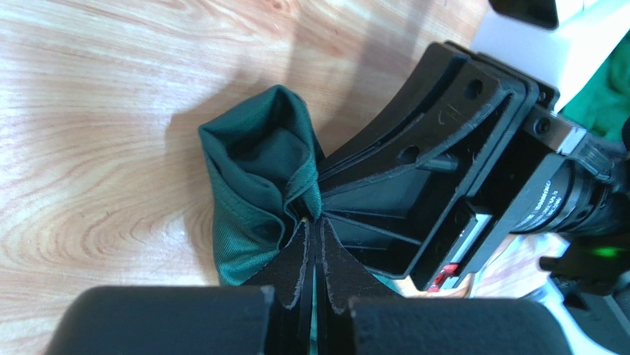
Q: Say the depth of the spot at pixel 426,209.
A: approximately 15.2 centimeters
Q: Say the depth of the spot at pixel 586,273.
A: approximately 18.7 centimeters
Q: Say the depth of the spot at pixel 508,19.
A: approximately 14.7 centimeters
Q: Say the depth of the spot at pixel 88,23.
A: approximately 11.0 centimeters
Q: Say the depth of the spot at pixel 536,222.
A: approximately 16.1 centimeters
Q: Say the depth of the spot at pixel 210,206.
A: approximately 15.6 centimeters
